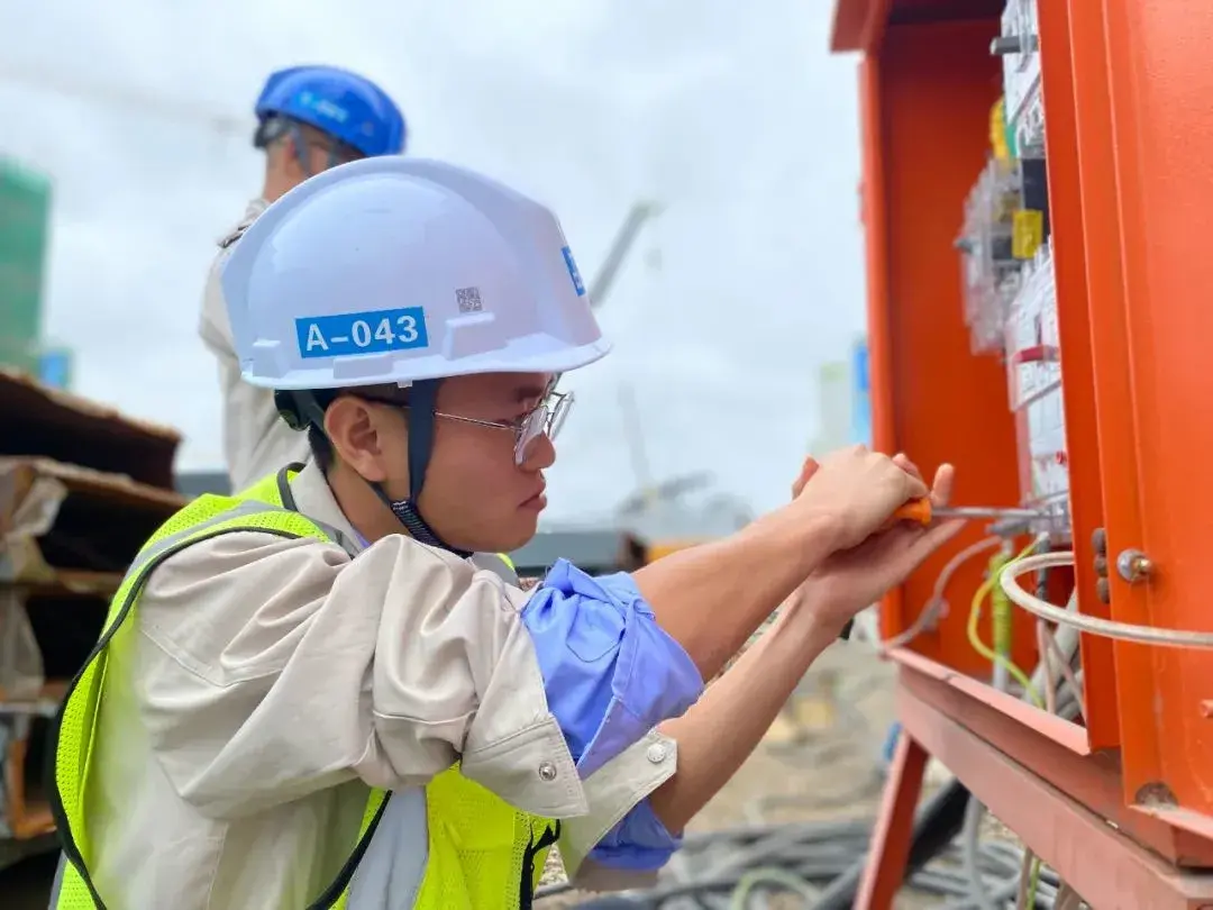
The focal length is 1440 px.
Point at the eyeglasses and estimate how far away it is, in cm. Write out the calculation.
Position in the image: (525, 424)
Opposite edges: (374, 399), (563, 421)
Span in the image = sqrt((563 - 374)^2 + (421 - 399)^2) = 190 px
Physical span: about 15.6 cm
Distance from the camera = focal length * physical span / span in the image = 1440 * 15.6 / 190 = 118.2 cm
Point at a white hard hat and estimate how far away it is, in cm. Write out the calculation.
Position in the image: (404, 281)
Opposite edges: (222, 281), (582, 284)
Span in the image = sqrt((582 - 222)^2 + (284 - 281)^2) = 360 px
Physical span: about 28.5 cm
Distance from the camera = focal length * physical span / span in the image = 1440 * 28.5 / 360 = 114.0 cm
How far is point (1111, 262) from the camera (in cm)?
101.5
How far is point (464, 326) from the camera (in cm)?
113.6
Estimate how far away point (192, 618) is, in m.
1.029
